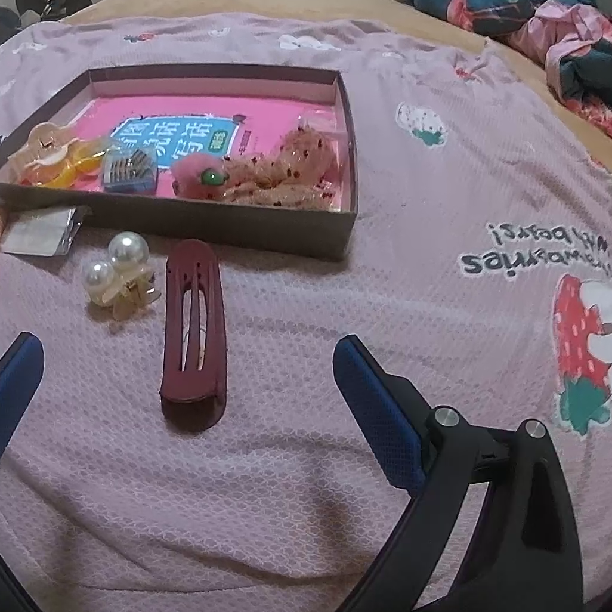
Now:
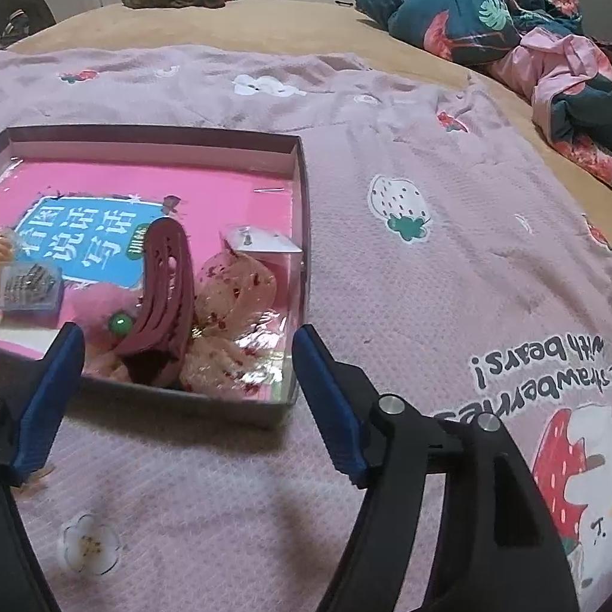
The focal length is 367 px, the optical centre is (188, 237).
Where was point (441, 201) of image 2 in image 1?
[456, 124]
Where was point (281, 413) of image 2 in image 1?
[346, 236]
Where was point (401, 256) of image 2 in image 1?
[424, 154]
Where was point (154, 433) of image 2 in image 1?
[245, 261]
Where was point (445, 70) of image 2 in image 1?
[465, 38]
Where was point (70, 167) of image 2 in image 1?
[147, 99]
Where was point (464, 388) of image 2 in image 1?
[485, 242]
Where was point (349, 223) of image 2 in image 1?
[382, 133]
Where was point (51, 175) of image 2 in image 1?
[132, 104]
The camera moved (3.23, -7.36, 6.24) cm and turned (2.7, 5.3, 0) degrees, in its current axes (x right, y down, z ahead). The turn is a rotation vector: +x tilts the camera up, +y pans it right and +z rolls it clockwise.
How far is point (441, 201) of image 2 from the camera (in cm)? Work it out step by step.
Match in image 1: (456, 124)
Lens distortion: too large to triangulate
Estimated depth ≈ 26.1 cm
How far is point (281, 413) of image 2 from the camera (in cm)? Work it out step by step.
Match in image 1: (346, 236)
Lens distortion: too large to triangulate
Estimated depth ≈ 14.7 cm
